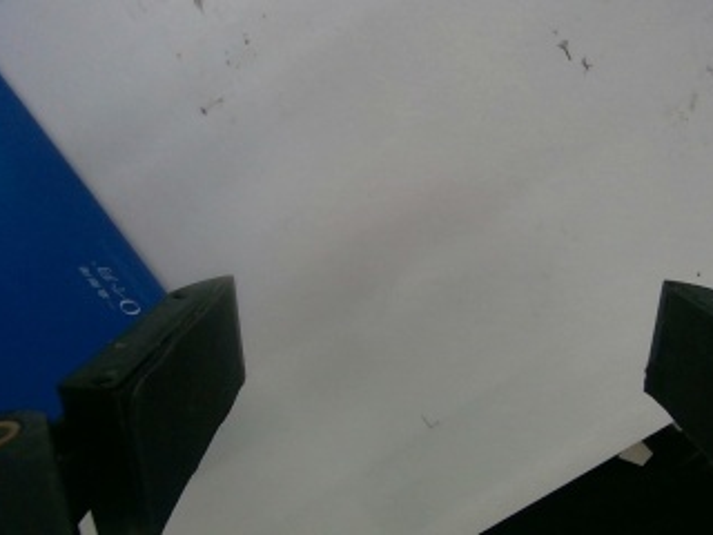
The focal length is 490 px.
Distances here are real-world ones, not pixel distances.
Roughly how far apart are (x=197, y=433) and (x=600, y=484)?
21.1 cm

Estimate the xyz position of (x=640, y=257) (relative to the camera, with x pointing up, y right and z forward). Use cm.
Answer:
(0.4, 11.9, 19.3)

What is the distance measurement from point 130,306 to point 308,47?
0.119m

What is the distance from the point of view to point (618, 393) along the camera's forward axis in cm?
20.4

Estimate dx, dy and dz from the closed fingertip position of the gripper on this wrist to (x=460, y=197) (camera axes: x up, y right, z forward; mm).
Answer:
(36, 24, 83)

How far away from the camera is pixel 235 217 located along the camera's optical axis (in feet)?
0.670

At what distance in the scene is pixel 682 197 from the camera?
0.188m

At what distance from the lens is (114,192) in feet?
0.678

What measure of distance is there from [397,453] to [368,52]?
0.170m

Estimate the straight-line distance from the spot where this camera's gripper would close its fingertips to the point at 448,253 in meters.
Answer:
0.090

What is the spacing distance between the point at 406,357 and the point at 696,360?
5.47 inches

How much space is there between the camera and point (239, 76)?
19.4 centimetres

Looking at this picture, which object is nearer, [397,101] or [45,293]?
[45,293]

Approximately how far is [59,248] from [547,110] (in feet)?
0.605

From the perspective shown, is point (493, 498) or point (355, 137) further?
point (493, 498)

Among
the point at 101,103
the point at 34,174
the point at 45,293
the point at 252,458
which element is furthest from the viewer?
the point at 252,458

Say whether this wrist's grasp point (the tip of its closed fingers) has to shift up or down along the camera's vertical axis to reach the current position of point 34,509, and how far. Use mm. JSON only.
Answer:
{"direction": "down", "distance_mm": 18}

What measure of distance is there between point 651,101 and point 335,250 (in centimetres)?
14.1

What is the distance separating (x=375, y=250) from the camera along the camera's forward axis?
20.2cm

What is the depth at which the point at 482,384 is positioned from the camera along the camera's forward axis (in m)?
0.208

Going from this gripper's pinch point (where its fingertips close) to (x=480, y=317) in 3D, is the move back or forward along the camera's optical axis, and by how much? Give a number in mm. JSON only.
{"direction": "forward", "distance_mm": 90}

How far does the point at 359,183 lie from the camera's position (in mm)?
198

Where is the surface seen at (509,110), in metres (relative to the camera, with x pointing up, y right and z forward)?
(0.062, 0.061, 0.188)

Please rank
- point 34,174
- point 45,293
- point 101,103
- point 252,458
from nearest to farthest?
point 45,293
point 34,174
point 101,103
point 252,458

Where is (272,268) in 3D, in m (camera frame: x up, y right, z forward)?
(0.000, -0.035, 0.207)

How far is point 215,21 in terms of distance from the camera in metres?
0.192
